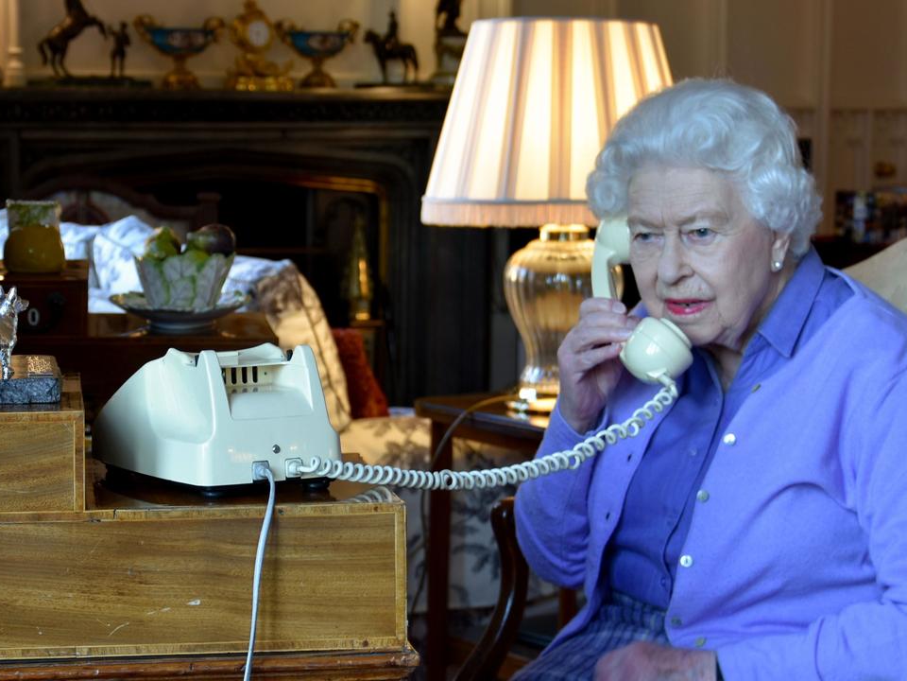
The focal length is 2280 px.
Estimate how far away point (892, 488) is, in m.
2.520
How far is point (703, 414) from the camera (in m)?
2.795
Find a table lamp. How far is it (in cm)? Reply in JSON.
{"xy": [539, 159], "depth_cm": 359.4}
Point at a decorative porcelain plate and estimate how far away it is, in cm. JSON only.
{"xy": [179, 315], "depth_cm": 337.7}
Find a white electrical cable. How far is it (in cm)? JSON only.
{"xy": [496, 474], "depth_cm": 253.8}
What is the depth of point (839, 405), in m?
2.593
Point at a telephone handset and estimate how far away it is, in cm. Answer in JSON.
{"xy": [650, 332], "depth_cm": 268.0}
